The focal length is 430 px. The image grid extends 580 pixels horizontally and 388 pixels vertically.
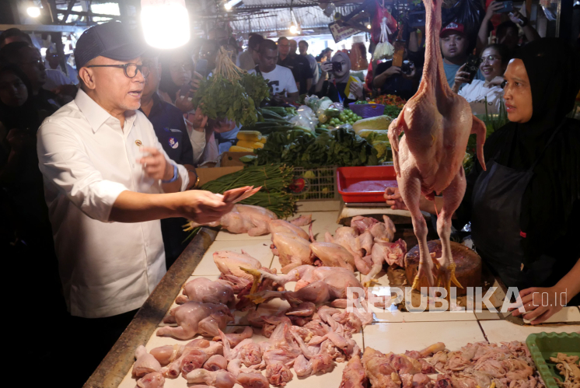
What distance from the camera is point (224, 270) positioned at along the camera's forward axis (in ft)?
10.0

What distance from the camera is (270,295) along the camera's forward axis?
8.72 feet

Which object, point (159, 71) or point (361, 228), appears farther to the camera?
point (159, 71)

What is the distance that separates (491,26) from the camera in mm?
6564

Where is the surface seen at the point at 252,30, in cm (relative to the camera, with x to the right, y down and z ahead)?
(-205, -894, 2381)

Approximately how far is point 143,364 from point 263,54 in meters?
5.98

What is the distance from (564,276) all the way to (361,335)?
128cm

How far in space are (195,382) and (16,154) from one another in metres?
3.19

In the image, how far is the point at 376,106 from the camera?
6.65m

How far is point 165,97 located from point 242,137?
1.15m

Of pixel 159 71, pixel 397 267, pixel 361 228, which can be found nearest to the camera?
pixel 397 267

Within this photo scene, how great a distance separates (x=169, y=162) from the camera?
2.88 meters

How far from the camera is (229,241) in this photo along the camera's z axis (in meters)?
3.72

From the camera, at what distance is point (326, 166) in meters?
4.36

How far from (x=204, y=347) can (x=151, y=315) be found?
0.46 m

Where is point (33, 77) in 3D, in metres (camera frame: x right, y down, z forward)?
(-2.83, -1.29, 4.87)

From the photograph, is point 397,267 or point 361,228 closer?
point 397,267

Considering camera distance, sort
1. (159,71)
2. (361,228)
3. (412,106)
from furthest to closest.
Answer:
(159,71) > (361,228) > (412,106)

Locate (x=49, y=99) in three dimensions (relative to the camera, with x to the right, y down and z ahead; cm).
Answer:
(-262, -103, 479)

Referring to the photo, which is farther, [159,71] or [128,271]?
[159,71]

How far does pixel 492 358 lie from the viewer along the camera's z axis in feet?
6.81

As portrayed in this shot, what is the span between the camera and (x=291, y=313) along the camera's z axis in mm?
2543

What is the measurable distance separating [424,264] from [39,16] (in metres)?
11.5
